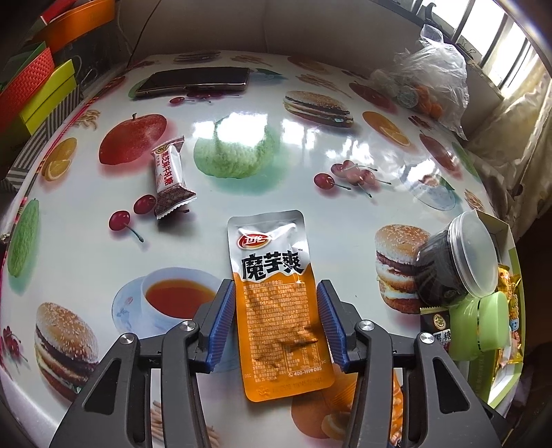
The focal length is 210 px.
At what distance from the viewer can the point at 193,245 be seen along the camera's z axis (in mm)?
136

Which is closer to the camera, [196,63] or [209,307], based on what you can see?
[209,307]

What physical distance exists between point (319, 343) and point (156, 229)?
0.133 metres

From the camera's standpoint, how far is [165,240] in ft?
0.441

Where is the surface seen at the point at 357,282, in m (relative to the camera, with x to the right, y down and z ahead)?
(0.060, 0.037, 0.142)

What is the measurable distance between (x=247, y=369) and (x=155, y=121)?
247 millimetres

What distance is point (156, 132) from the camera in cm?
17.7

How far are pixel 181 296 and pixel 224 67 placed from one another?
12.37 inches

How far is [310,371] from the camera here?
0.340 feet

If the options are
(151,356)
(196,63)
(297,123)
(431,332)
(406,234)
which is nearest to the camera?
(151,356)

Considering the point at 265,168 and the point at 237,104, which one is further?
the point at 237,104

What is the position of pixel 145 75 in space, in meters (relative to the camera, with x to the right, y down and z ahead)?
(-0.219, -0.264, 0.236)

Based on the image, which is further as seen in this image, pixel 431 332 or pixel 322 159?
pixel 322 159

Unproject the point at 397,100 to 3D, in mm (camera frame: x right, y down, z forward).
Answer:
(247, -262, 310)

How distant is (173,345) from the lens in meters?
0.064

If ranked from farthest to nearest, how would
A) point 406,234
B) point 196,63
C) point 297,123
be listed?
1. point 196,63
2. point 297,123
3. point 406,234

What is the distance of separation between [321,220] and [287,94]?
0.628ft

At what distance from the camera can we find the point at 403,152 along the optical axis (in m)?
0.226

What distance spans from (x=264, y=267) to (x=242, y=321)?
35 mm

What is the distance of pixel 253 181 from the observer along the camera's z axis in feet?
0.543

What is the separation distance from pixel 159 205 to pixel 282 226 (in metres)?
0.089

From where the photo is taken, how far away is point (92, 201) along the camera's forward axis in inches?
5.30

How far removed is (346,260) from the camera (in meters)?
0.149
